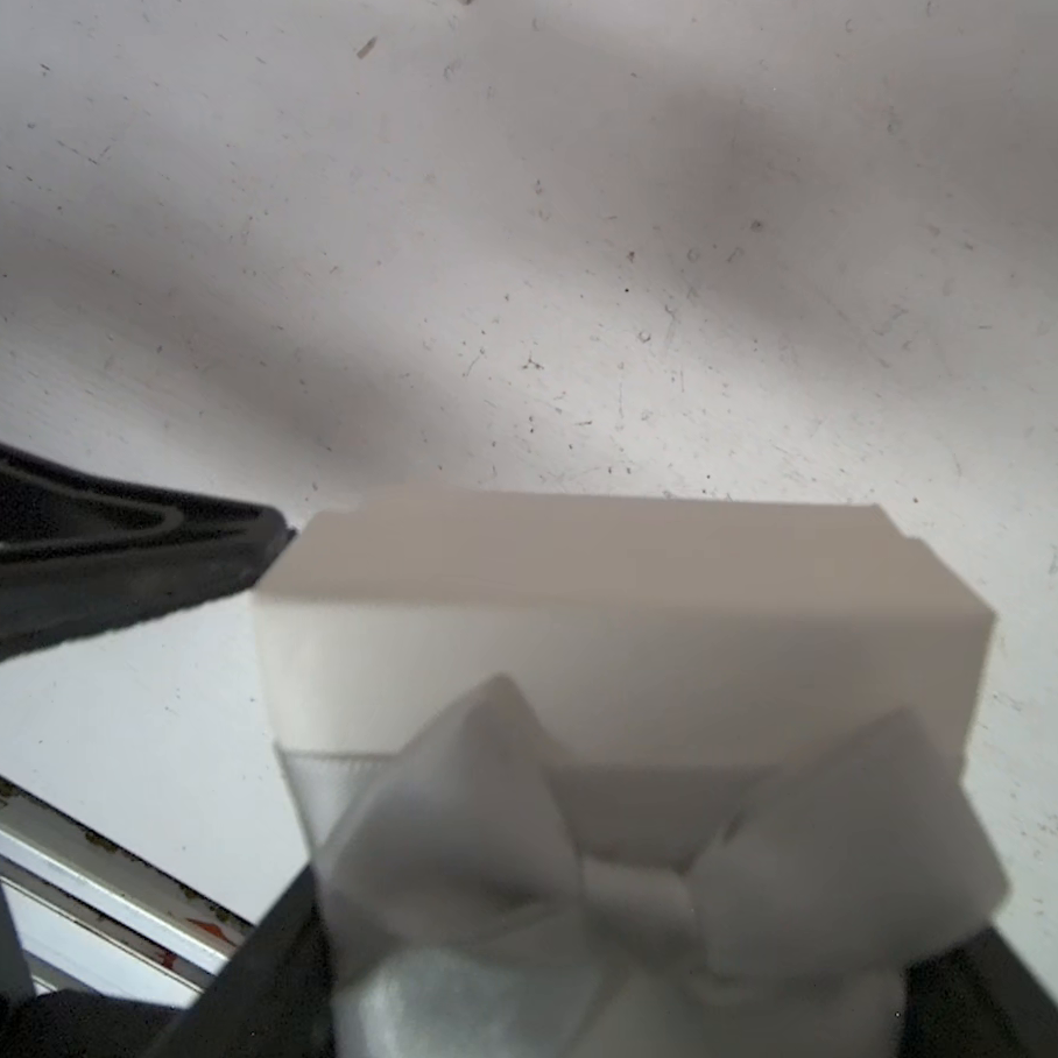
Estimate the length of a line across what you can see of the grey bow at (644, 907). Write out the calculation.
True size ≈ 6.4 cm
Edge pixels: (321, 907), (994, 907)
Size in pixels = 994 - 321 = 673 px
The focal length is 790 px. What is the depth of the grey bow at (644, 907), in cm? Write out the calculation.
Distance = focal length · true size / size in pixels = 790 · 6.4 / 673 = 7.5 cm
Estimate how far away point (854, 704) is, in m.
0.075
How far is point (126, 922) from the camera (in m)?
0.294
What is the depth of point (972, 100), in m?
0.241
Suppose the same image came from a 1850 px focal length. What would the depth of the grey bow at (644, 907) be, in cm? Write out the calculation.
Distance = focal length · true size / size in pixels = 1850 · 6.4 / 673 = 17.6 cm
